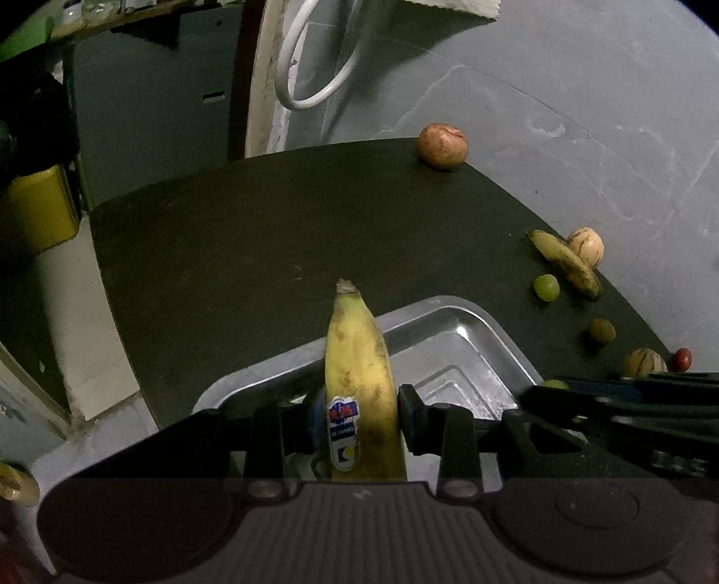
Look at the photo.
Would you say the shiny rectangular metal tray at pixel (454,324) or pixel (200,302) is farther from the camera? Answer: The shiny rectangular metal tray at pixel (454,324).
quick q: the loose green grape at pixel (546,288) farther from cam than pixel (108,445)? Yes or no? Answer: No.
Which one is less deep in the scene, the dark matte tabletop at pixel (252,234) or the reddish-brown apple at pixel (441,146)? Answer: The dark matte tabletop.
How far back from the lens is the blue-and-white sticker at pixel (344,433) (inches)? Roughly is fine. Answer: 5 inches.
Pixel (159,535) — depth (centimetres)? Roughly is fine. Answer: 4 centimetres.
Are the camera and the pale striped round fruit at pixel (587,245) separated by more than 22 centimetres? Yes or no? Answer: Yes.
